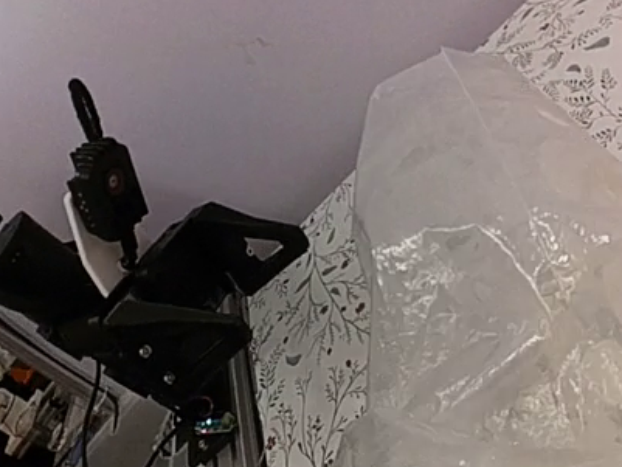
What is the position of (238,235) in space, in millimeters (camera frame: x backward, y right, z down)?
(-323, -45, 1)

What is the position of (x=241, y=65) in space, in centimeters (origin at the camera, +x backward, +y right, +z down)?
(-66.6, -9.3, -21.8)

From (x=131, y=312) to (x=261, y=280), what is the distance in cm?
10.1

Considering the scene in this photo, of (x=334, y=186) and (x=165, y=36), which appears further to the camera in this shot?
(x=334, y=186)

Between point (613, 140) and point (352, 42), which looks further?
point (352, 42)

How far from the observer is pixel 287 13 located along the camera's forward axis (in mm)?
651

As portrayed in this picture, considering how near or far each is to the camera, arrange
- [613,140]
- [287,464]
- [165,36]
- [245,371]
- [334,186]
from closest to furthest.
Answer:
[613,140] < [287,464] < [245,371] < [165,36] < [334,186]

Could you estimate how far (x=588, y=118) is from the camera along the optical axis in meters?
0.397

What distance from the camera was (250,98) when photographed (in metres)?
0.685

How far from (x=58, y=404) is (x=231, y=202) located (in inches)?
32.62

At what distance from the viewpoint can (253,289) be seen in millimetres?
352

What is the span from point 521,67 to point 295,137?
31.6 centimetres

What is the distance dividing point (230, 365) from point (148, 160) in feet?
0.959

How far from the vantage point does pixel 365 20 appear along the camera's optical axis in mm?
671

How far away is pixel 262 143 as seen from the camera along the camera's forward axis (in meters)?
0.710

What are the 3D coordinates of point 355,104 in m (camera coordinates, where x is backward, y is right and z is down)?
(-0.714, 0.061, -0.177)

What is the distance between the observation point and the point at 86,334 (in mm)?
350

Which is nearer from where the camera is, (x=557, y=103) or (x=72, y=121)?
(x=557, y=103)

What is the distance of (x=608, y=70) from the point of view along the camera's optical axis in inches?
16.21

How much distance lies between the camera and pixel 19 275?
1.031 feet

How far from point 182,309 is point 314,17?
51.3cm

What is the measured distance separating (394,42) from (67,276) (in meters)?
0.537

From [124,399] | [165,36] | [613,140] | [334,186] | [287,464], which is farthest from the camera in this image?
[124,399]
